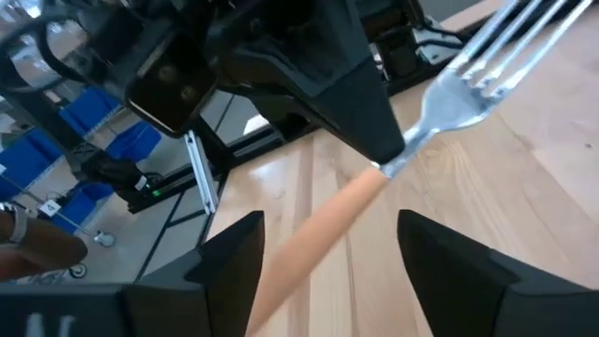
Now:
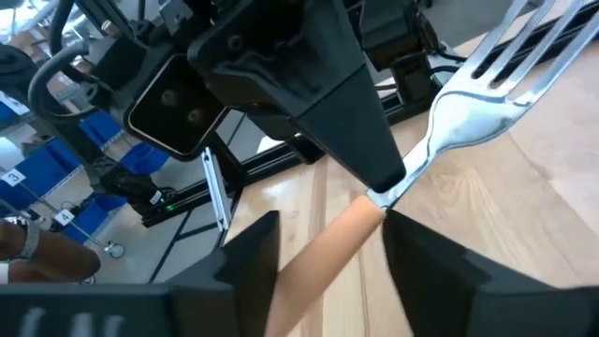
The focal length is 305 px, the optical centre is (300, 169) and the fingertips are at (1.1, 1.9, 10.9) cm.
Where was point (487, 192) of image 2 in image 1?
[471, 165]
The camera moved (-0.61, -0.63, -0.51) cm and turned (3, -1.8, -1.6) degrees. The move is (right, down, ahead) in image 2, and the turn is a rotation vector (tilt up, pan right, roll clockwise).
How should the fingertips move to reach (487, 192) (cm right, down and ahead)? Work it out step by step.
Match in image 1: (471, 165)
Lens distortion: small
Without the rotation = (471, 165) rotated by (-3, 1.8, 1.6) degrees = (484, 186)
Parallax in y = 186 - 192 = -6 px, too small to triangulate
Estimated depth ~ 29.4 cm
Right of the camera ~ 18.2 cm
Down from the camera ~ 2.2 cm
Offset = (right, down, depth) - fingertips = (18.2, 2.2, 29.4) - (1.1, 1.9, 10.9) = (17.1, 0.3, 18.5) cm
Between the fingers? no
